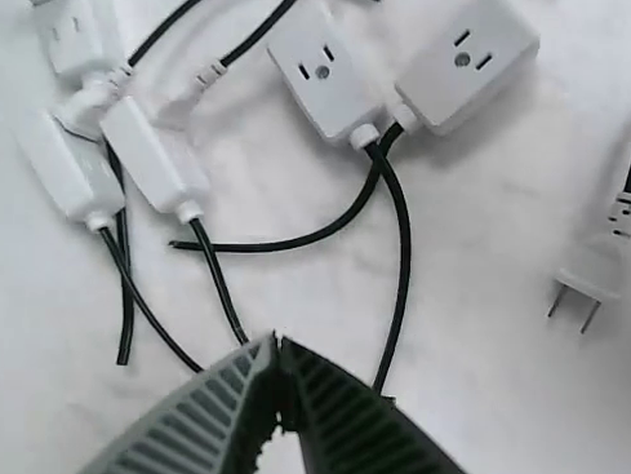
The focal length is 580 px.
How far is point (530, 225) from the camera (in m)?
0.225
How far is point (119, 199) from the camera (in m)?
0.267
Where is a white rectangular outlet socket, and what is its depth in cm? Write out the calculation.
Location: (76, 22)
Endpoints: (40, 38), (112, 7)
Size in the image = √((112 − 40)² + (38 − 7)²) = 78 px
Actual size ≈ 3.5 cm
Distance from the camera = focal length × actual size ÷ size in the image = 580 × 3.5 ÷ 78 = 26.0 cm
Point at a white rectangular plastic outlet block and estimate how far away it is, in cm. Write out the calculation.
Location: (71, 167)
Endpoints: (36, 112), (107, 226)
Size in the image = √((107 − 36)² + (226 − 112)²) = 134 px
Actual size ≈ 5.7 cm
Distance from the camera = focal length × actual size ÷ size in the image = 580 × 5.7 ÷ 134 = 24.7 cm
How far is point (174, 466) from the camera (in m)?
0.089
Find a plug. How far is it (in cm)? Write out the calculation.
Location: (487, 44)
Endpoints: (438, 36), (495, 93)
Size in the image = √((495 − 438)² + (93 − 36)²) = 81 px
Actual size ≈ 3.0 cm
Distance from the camera = focal length × actual size ÷ size in the image = 580 × 3.0 ÷ 81 = 21.5 cm
